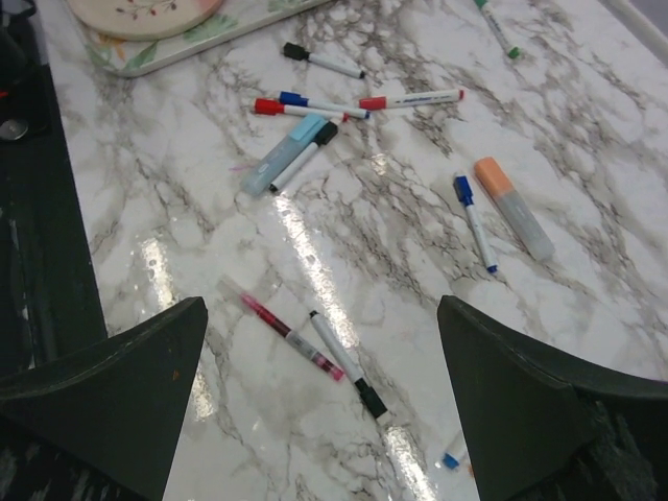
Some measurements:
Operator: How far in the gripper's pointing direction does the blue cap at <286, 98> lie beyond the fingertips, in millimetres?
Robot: 348 millimetres or so.
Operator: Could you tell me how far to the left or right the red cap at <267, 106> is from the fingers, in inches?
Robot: For the red cap at <267, 106>: 2.7 inches to the left.
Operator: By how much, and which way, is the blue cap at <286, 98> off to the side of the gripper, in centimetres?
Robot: Just about 4.8 centimetres to the left.
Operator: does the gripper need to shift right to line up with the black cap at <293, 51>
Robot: no
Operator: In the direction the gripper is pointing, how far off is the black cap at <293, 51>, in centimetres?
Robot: 42.2 centimetres.
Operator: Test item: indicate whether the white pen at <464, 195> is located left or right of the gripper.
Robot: I'm going with right.
